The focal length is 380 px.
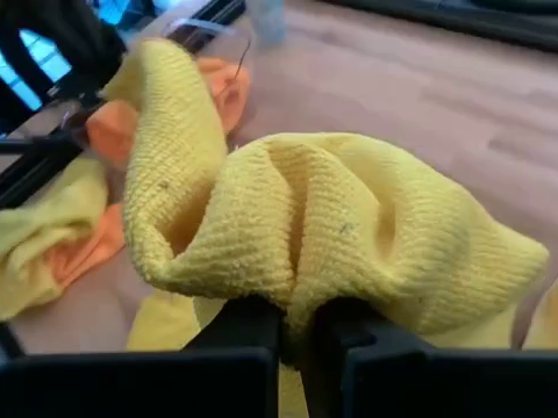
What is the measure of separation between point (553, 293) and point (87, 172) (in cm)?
56.9

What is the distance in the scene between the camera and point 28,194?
0.58 metres

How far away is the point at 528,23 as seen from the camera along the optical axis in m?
0.55

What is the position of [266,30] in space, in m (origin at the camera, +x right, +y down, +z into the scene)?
(-0.022, -0.304, 0.643)

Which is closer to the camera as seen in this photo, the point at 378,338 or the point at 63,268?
the point at 378,338

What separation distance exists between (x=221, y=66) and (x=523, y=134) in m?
0.41

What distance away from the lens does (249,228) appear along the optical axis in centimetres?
8.9

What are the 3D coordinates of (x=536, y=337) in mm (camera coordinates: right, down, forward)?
(195, 98, 297)

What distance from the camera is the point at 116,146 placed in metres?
0.51

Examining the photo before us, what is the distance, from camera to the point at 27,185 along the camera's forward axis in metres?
0.58

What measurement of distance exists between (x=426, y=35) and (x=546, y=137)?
0.25 meters

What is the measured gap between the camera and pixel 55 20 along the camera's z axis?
0.35 meters

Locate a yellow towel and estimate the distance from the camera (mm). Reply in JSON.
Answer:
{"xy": [341, 238], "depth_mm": 88}

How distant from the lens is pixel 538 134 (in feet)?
1.53

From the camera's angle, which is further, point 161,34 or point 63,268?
point 161,34

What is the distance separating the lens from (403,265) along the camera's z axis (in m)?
0.09

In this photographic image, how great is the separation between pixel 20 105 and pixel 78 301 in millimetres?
721

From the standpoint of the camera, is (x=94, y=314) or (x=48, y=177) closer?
(x=94, y=314)
